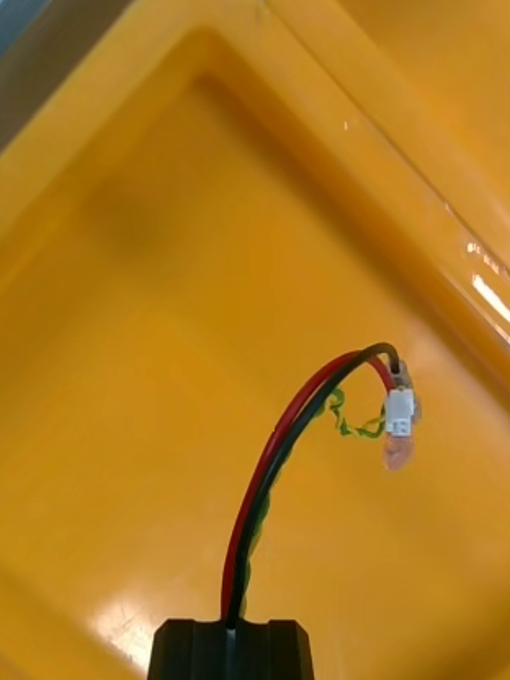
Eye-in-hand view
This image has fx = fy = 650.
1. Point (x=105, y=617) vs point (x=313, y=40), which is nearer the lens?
Point (x=313, y=40)
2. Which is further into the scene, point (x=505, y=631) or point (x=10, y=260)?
Point (x=505, y=631)
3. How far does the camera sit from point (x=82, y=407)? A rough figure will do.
282 mm
